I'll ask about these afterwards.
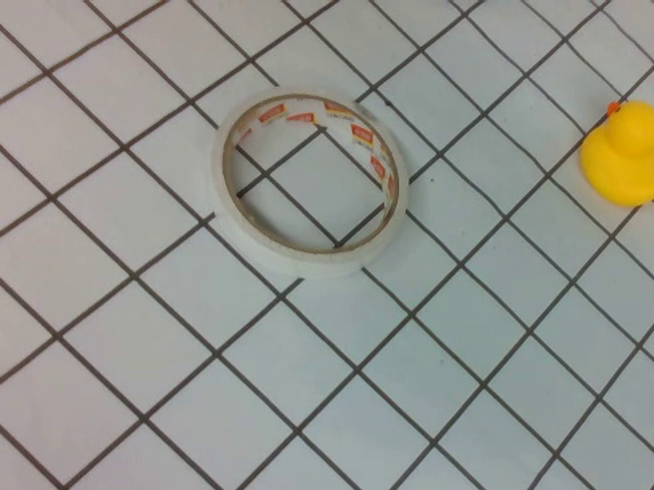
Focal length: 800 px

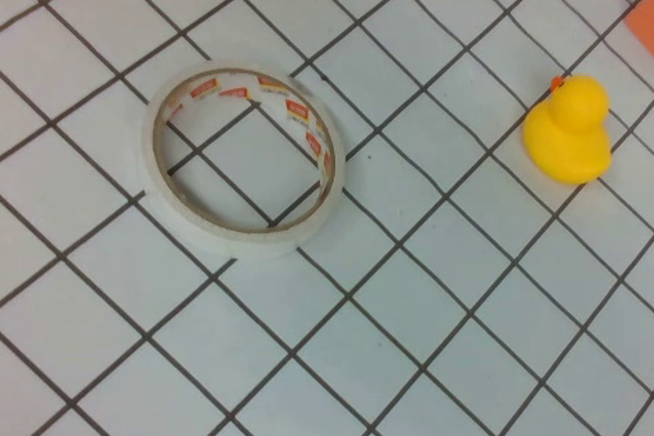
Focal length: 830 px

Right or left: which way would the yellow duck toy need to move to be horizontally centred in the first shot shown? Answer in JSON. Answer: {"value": "left"}
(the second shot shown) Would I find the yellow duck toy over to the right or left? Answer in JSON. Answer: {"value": "right"}
